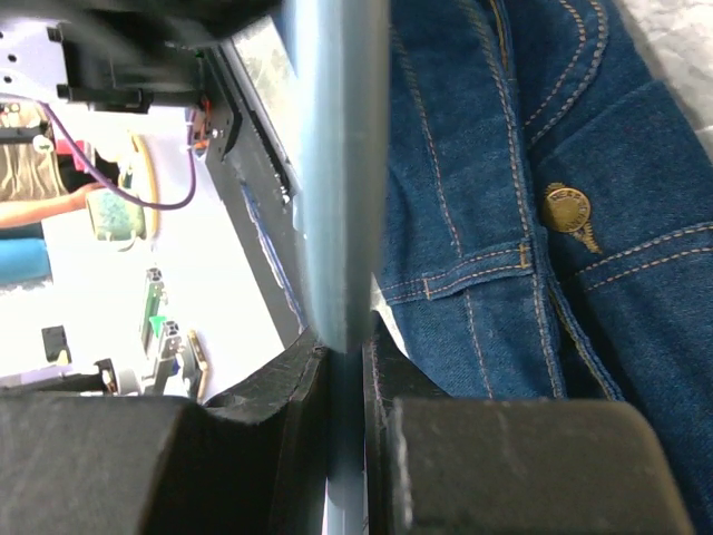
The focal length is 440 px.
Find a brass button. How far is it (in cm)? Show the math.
Position in the image: (568, 208)
Edges: (567, 187), (567, 232)
Apparent size = 232 − 187 = 45 px
True size ≈ 1.6 cm
Depth = focal length × true size ÷ apparent size = 440 × 1.6 ÷ 45 = 15.6 cm
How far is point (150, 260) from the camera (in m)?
0.904
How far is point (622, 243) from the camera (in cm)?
15.0
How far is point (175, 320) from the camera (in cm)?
81.8
